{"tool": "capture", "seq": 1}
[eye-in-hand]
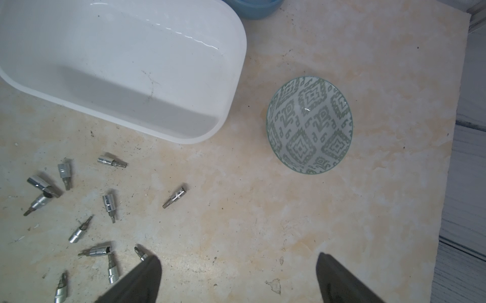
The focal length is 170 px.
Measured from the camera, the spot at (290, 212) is 11 inches away.
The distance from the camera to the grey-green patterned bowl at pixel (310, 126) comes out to 10 inches.
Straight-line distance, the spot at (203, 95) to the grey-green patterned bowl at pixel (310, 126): 7 inches.
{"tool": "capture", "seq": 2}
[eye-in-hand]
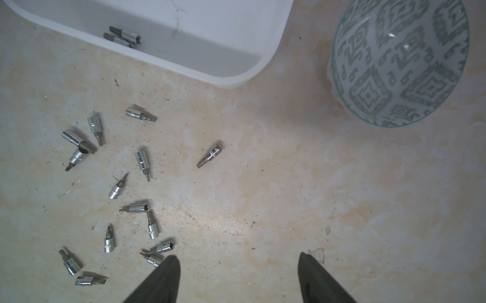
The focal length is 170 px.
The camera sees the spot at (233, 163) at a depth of 9 inches.
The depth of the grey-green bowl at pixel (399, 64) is 7 inches.
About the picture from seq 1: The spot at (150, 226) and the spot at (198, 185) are 3 inches apart.
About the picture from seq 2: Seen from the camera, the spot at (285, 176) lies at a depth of 9 inches.
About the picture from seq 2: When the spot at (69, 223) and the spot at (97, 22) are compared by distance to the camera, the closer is the spot at (97, 22).
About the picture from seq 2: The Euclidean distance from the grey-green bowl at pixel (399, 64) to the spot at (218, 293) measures 14 inches.
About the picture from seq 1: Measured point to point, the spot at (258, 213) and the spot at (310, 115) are 6 inches apart.
